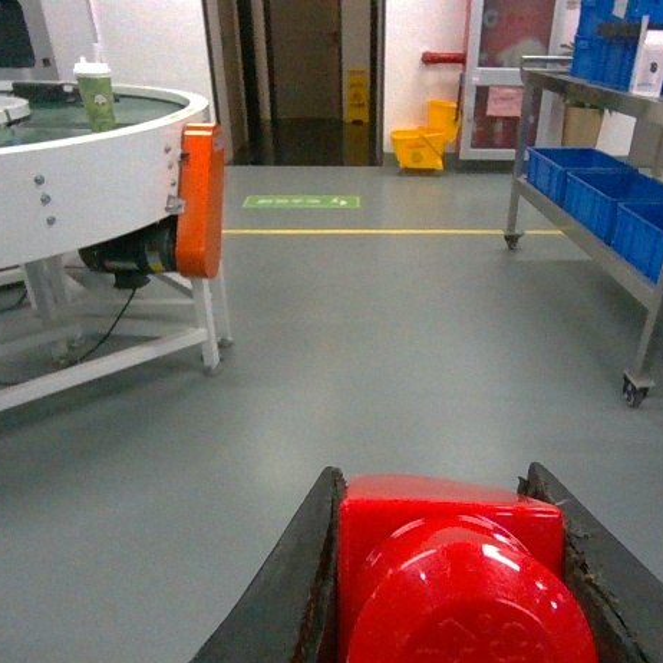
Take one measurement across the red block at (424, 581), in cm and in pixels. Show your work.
Actual size ≈ 2.6 cm
Endpoints: (339, 581), (561, 581)
Apparent size = 561 - 339 = 222 px
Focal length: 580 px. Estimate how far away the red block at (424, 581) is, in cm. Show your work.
Distance from the camera = focal length · actual size / apparent size = 580 · 2.6 / 222 = 6.8 cm
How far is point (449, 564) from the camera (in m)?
0.066
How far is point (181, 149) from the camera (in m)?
1.612
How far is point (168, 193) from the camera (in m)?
1.588
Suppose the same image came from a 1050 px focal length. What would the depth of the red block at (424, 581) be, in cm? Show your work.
Distance from the camera = focal length · actual size / apparent size = 1050 · 2.6 / 222 = 12.3 cm
